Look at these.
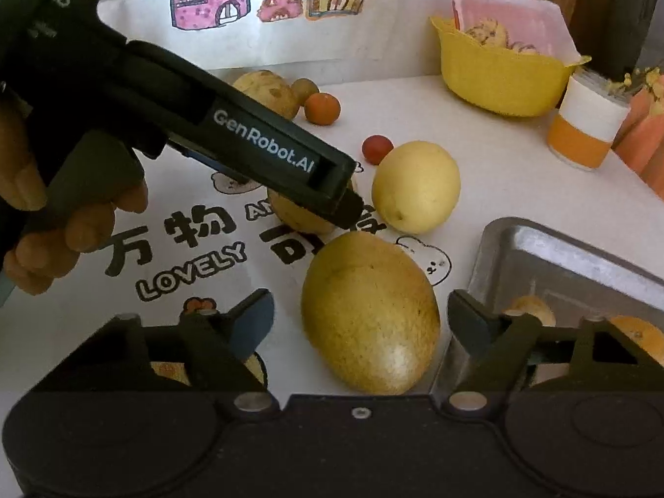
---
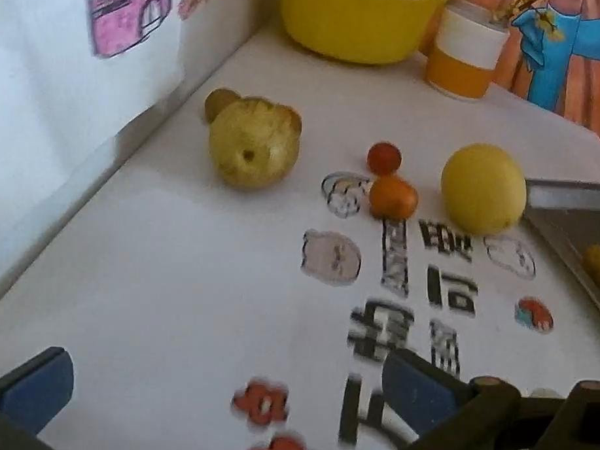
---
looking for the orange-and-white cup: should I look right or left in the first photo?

Right.

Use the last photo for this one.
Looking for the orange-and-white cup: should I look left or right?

Right.

